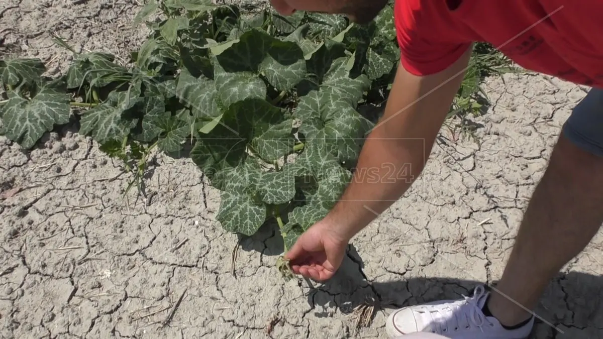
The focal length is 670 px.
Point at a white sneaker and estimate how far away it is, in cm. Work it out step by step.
Position in the image: (453, 320)
Endpoints: (388, 318), (532, 322)
Size in the image = √((532 - 388)² + (322 - 318)²) = 144 px
Actual size ≈ 26.1 cm
Distance = focal length · actual size / size in the image = 670 · 26.1 / 144 = 121.4 cm
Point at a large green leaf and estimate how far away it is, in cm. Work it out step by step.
Position in the image: (243, 138)
Endpoints: (196, 164), (288, 114)
Size in the image = √((288 - 196)² + (164 - 114)²) = 105 px
Actual size ≈ 19.9 cm
Distance = focal length · actual size / size in the image = 670 · 19.9 / 105 = 127.0 cm
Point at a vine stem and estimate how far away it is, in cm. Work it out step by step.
Position in the image: (280, 225)
Endpoints: (275, 206), (287, 251)
Size in the image = √((287 - 275)² + (251 - 206)²) = 47 px
Actual size ≈ 9.1 cm
Distance = focal length · actual size / size in the image = 670 · 9.1 / 47 = 129.7 cm
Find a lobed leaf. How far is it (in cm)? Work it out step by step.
Position in the image: (260, 63)
Endpoints: (216, 65), (303, 60)
Size in the image = √((303 - 216)² + (65 - 60)²) = 87 px
Actual size ≈ 17.3 cm
Distance = focal length · actual size / size in the image = 670 · 17.3 / 87 = 133.2 cm
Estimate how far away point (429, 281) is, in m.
1.280
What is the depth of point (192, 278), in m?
1.271
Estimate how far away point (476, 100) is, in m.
1.492
